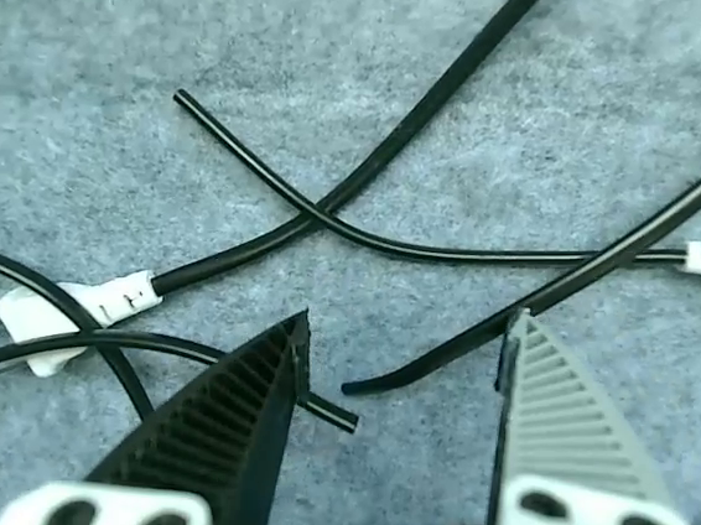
I want the one farther from the camera, the spot at (607,268) or the spot at (364,498). Reply in plain English.

The more distant is the spot at (364,498).

What's the depth of the spot at (508,502) in this frame, in millimeters? Reply in plain English.

Around 76mm.

Where along the depth axis is the spot at (180,417), counting from the camera, in millimeters? Reply in plain English.

93mm.

